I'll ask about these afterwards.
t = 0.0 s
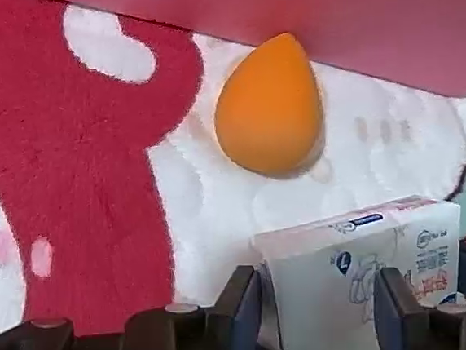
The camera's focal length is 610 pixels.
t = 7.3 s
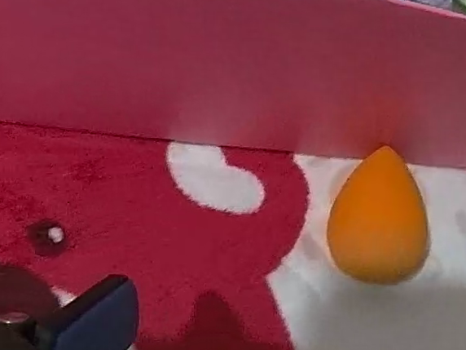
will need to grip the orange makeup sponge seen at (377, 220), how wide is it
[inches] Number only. 1.5
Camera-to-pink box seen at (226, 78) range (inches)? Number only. 7.5
